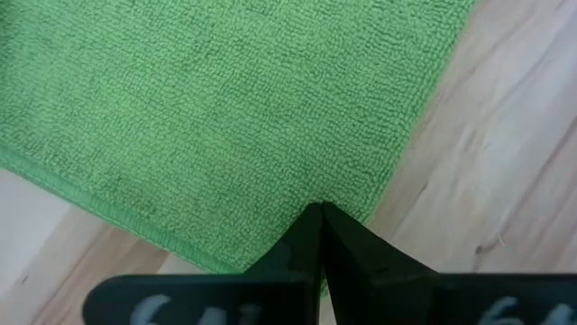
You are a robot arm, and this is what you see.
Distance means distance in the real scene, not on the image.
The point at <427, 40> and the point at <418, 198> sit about 5.8 cm from each other.
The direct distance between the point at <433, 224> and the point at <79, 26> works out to 15.4 cm.
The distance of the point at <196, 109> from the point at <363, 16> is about 7.1 cm.
